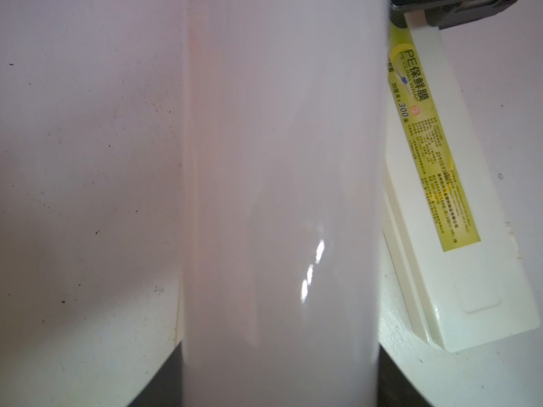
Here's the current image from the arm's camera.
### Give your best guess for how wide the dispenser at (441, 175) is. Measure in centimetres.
8

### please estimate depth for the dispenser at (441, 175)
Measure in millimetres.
169

